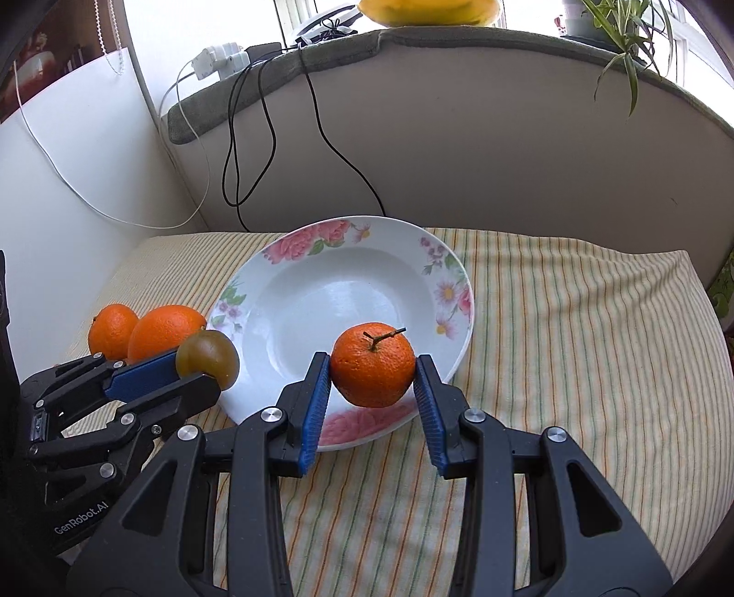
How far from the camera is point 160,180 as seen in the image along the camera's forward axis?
0.419m

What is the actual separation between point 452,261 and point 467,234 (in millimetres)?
74

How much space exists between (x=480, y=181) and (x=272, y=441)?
37.2cm

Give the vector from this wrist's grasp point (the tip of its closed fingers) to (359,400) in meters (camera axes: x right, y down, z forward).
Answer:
(-0.005, 0.008, -0.020)

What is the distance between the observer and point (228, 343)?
127mm

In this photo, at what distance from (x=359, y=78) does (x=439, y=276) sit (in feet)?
0.882

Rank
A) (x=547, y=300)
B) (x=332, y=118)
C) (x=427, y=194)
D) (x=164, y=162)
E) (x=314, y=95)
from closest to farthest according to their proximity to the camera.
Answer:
(x=547, y=300) < (x=314, y=95) < (x=332, y=118) < (x=427, y=194) < (x=164, y=162)

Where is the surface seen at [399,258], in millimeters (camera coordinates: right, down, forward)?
(22, -24, 205)

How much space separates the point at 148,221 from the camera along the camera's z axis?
41.0cm

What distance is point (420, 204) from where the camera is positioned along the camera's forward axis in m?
0.391

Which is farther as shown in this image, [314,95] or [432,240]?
[314,95]

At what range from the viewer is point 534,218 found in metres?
0.350

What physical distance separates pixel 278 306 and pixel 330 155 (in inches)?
10.02

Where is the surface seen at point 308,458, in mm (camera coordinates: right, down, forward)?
(-18, 48, 69)

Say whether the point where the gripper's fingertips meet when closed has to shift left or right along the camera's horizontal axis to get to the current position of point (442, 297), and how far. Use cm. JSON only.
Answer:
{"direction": "right", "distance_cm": 4.4}

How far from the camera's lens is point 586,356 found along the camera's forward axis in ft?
0.465

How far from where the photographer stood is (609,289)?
162 millimetres

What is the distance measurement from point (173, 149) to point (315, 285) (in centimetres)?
47.9

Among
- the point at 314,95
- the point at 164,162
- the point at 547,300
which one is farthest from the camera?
the point at 164,162

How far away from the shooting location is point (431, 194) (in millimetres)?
375

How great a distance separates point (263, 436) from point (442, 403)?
0.185ft

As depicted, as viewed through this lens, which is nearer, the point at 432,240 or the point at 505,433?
the point at 505,433

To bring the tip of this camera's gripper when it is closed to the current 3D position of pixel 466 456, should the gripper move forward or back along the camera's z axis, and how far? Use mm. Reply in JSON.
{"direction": "back", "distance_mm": 64}

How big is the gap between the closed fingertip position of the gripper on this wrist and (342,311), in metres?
0.078

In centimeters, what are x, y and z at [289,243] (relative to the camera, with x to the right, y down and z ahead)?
(-6.7, -4.0, 22.7)

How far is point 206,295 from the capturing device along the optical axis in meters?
0.251
